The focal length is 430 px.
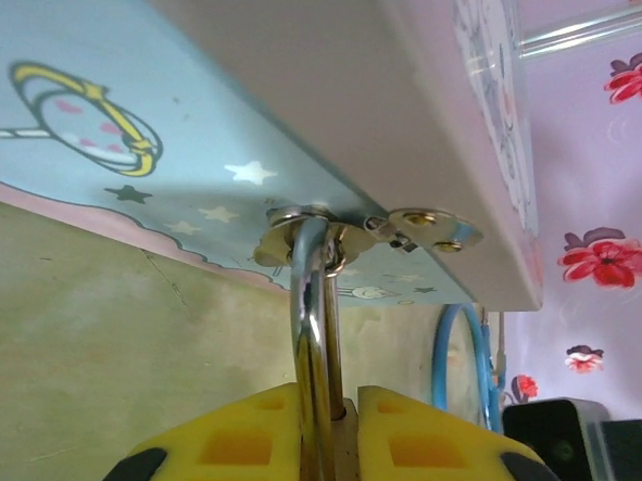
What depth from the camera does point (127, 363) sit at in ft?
0.30

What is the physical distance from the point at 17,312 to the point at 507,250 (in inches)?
3.48

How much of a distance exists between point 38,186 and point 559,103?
764 millimetres

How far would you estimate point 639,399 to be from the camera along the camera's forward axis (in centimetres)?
52.8

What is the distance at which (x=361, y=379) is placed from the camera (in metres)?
0.19

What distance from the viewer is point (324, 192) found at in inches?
2.39

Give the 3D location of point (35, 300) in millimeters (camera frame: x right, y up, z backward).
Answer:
(-52, -11, -77)

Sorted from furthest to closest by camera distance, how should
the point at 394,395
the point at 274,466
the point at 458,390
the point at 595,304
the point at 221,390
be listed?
1. the point at 595,304
2. the point at 458,390
3. the point at 221,390
4. the point at 394,395
5. the point at 274,466

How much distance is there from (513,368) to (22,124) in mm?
670

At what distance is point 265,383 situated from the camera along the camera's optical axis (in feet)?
0.43

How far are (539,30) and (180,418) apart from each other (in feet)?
2.60

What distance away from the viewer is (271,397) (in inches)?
3.24

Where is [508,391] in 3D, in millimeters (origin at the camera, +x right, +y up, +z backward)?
(270, -217, -602)

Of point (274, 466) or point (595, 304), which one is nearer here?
point (274, 466)

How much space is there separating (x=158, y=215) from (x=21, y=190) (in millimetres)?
23

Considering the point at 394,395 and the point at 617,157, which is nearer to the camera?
the point at 394,395

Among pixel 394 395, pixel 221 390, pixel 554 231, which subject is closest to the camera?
pixel 394 395

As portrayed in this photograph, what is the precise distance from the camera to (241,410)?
7.7cm

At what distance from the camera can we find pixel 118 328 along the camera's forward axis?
0.298 ft

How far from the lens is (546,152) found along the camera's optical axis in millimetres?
660

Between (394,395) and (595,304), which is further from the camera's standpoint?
(595,304)

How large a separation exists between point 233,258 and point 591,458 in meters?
0.17

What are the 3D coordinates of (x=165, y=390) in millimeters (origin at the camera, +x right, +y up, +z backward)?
(-36, -35, -100)
